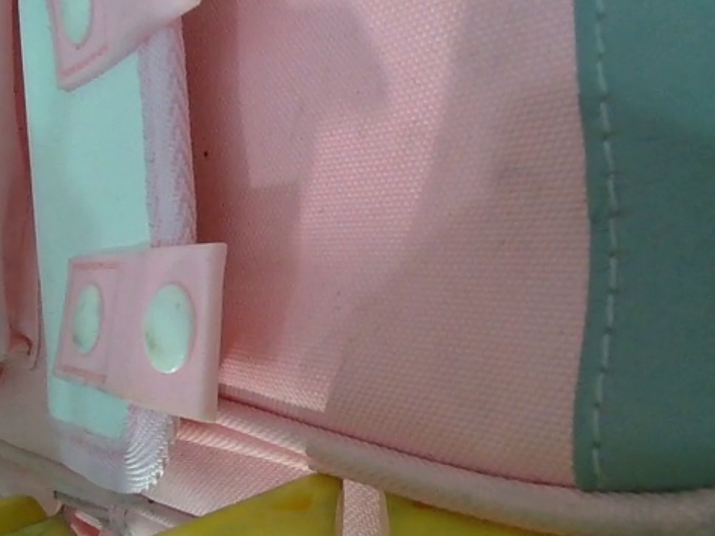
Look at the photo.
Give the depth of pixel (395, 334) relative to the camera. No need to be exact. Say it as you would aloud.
nine centimetres

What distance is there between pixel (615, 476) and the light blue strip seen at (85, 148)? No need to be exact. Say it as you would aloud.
eleven centimetres

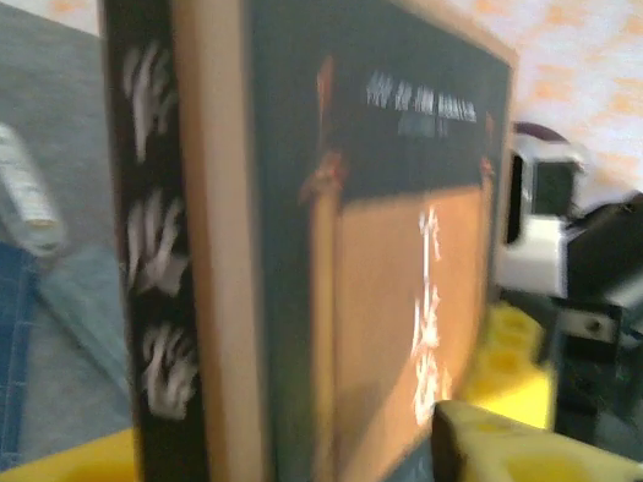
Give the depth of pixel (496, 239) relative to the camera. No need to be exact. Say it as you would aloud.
seventeen centimetres

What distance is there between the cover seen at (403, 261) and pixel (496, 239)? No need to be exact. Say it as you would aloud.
nine centimetres

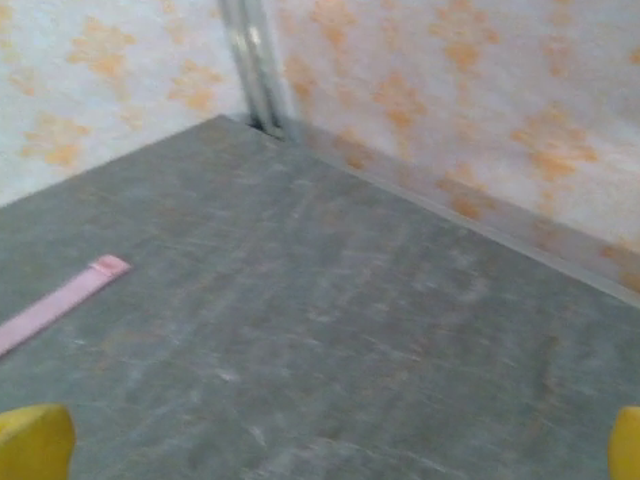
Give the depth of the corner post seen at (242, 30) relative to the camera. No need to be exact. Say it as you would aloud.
fifty-three centimetres

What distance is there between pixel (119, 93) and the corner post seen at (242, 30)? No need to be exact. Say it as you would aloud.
fourteen centimetres

